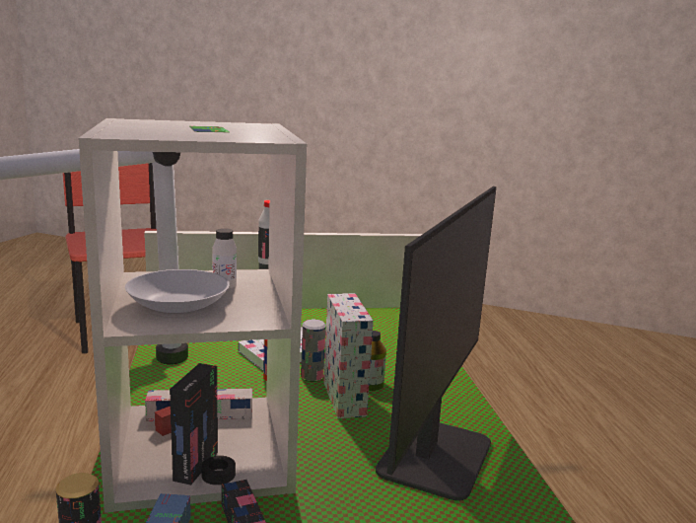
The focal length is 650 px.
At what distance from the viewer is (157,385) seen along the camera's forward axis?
1411 millimetres

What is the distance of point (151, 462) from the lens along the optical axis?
3.659 ft

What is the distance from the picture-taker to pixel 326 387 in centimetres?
142.5

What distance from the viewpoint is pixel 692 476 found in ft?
7.294

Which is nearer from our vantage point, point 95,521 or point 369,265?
point 95,521

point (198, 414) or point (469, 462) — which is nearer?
point (198, 414)

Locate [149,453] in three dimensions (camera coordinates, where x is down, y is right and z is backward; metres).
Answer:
(0.339, -0.351, -1.140)

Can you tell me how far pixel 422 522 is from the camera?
102.4cm

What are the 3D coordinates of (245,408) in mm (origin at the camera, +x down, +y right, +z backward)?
(286, -199, -1259)

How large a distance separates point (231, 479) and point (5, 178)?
727 mm

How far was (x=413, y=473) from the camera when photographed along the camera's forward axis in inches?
44.57

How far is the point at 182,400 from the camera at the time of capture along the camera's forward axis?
101.8 cm

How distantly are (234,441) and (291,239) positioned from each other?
1.452 feet

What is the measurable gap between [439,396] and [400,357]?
0.949ft

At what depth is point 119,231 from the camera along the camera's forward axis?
1.157 m

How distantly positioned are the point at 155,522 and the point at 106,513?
0.123 meters

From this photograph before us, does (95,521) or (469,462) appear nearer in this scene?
(95,521)
